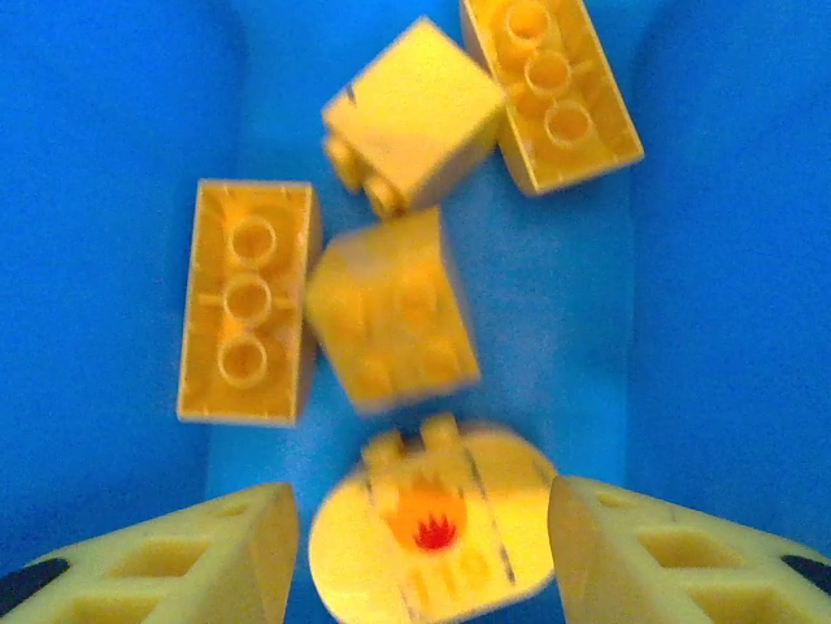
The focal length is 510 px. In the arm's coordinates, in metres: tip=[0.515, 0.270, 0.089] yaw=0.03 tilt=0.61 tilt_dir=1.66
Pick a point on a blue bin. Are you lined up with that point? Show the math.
Blue bin: at (79, 195)
Going straight down, the gripper lands at: (427, 480)
Gap right in the picture ≈ -0.066 m
Gap up in the picture ≈ 0.060 m
Picture right, in the arm's axes = (cos(yaw), sin(yaw)) = (cos(0.03), sin(0.03)) = (1.000, 0.030)
Picture up, in the arm's axes = (-sin(yaw), cos(yaw)) = (-0.030, 1.000)
Move = gap right · picture right + gap up · picture up = -0.066 · (1.000, 0.030) + 0.060 · (-0.030, 1.000) = (-0.068, 0.058) m
Target = tip + move = (0.515, 0.270) + (-0.068, 0.058) = (0.447, 0.328) m
Distance to move = √((-0.068)² + 0.058²) = 0.089 m
Lined up (within 0.02 m)? 0.089 ≥ 0.02, so no
